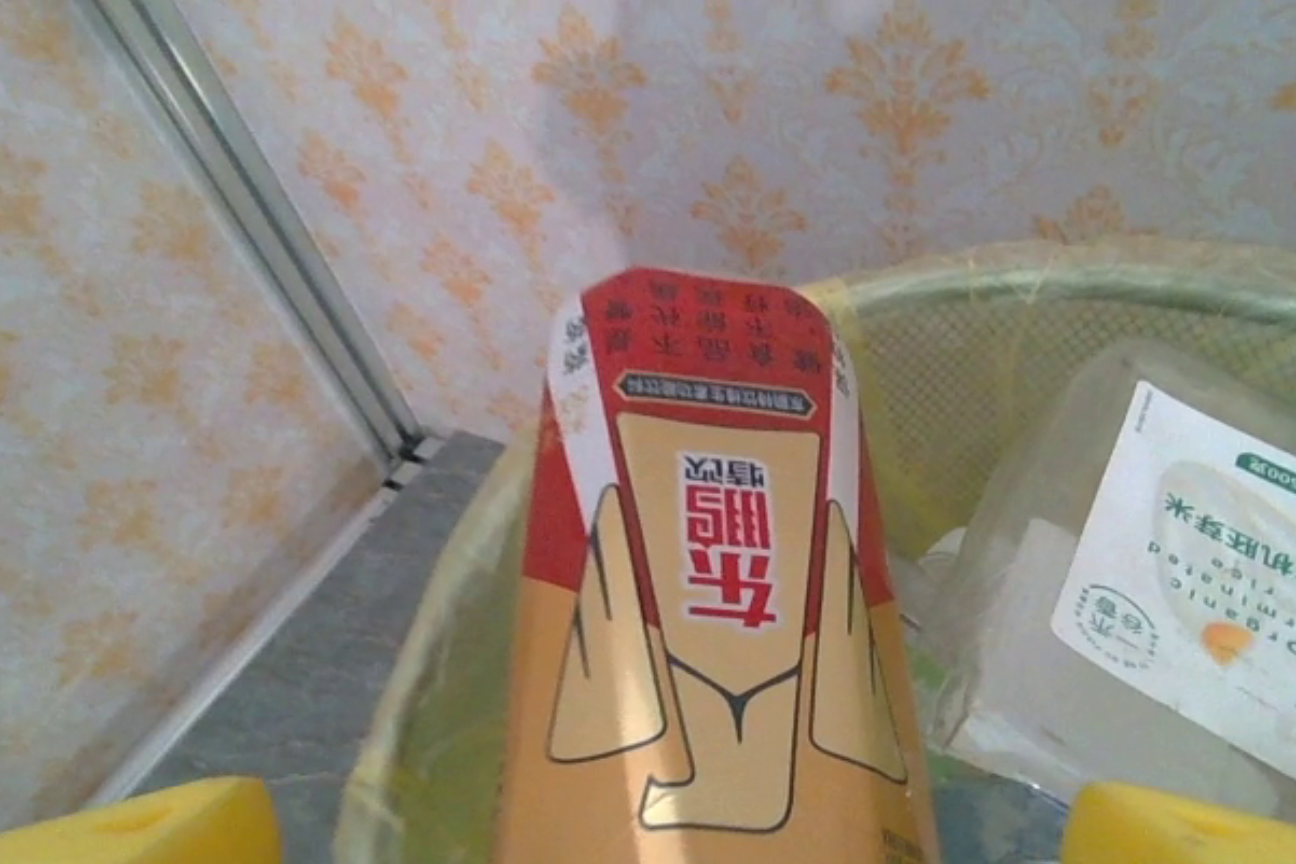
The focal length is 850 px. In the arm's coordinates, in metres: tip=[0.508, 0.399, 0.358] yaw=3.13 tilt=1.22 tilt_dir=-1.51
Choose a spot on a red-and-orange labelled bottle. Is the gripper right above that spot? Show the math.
Red-and-orange labelled bottle: pixel (706, 640)
Going straight down, the gripper lands at: (686, 847)
Gap right in the picture ≈ 0.004 m
Gap up in the picture ≈ 0.029 m
Picture right, in the arm's axes = (cos(yaw), sin(yaw)) = (cos(3.13), sin(3.13)) = (-1.000, 0.012)
Picture up, in the arm's axes = (-sin(yaw), cos(yaw)) = (-0.012, -1.000)
Move = gap right × picture right + gap up × picture up = 0.004 × (-1.000, 0.012) + 0.029 × (-0.012, -1.000) = (-0.004, -0.029) m
Goal = tip + move = (0.508, 0.399) + (-0.004, -0.029) = (0.504, 0.370) m
Length of the move = √((-0.004)² + (-0.029)²) = 0.029 m
Lined up (within 0.02 m)? 0.029 ≥ 0.02, so no
